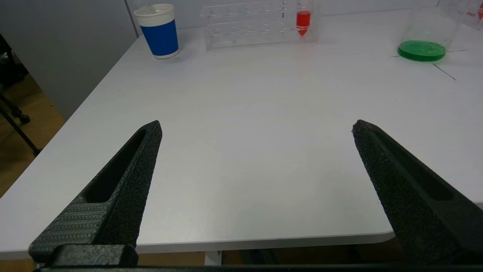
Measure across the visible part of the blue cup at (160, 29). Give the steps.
True span ~ 6.9 cm
Edge pixels: (142, 32), (176, 28)
Span in the image = sqrt((176 - 142)**2 + (32 - 28)**2) = 34 px
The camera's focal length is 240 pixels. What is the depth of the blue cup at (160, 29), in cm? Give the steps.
Distance from the camera = focal length * true span / span in the image = 240 * 6.9 / 34 = 48.7 cm
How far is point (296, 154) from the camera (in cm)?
28.6
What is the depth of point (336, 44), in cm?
51.9
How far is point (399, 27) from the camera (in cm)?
56.1
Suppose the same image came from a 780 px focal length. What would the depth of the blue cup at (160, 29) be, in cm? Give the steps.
Distance from the camera = focal length * true span / span in the image = 780 * 6.9 / 34 = 158.3 cm
